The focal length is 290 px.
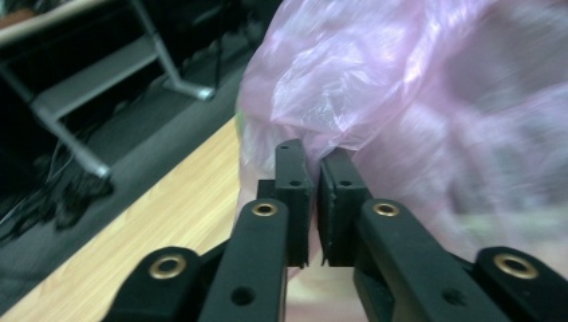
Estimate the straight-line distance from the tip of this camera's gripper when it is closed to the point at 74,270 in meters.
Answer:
0.384

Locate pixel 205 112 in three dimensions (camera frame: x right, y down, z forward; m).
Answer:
(-0.472, -0.297, 1.780)

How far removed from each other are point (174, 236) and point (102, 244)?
0.101 metres

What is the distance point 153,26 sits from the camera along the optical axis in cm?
180.2

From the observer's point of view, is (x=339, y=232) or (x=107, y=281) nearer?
(x=339, y=232)

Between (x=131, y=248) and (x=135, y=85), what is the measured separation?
2.001 metres

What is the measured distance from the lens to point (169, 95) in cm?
201.3

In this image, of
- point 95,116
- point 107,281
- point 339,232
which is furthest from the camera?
point 95,116

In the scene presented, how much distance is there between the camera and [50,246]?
1256 mm

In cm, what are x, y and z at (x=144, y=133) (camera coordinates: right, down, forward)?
(-83.5, -16.2, 174.0)

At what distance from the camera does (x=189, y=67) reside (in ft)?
7.358

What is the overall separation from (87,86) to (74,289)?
1.660 meters

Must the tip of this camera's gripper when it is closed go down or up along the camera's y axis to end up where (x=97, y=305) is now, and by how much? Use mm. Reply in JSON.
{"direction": "down", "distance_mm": 153}

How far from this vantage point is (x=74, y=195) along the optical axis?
132.6 centimetres

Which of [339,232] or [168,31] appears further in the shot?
[168,31]

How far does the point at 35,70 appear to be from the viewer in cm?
153.2

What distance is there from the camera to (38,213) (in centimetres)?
138.6

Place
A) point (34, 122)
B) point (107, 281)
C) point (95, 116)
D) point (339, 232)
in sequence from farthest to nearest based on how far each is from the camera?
point (95, 116) > point (34, 122) > point (107, 281) > point (339, 232)

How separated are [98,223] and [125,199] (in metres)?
0.149

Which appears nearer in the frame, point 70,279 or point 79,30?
point 70,279

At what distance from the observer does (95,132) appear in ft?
6.084

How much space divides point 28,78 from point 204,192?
1.724 m

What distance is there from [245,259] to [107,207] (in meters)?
1.549

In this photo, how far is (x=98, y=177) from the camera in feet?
4.587

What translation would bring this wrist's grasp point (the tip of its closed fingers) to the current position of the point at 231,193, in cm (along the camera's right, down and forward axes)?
(-8.1, 3.9, 28.3)

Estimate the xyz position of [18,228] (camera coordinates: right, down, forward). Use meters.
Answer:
(-1.248, 0.322, 1.357)

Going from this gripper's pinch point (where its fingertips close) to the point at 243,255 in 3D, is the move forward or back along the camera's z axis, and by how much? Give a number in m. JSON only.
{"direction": "back", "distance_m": 0.055}
